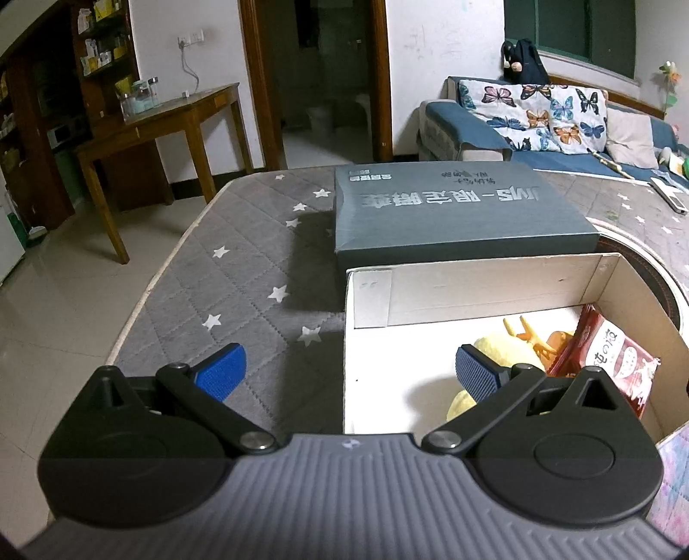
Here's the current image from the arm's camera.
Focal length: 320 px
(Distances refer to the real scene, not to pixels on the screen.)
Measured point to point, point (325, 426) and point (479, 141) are 1.31 metres apart.
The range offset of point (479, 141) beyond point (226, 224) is 0.73 metres.
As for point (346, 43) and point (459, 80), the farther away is point (346, 43).
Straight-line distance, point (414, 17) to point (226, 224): 1.94 metres.
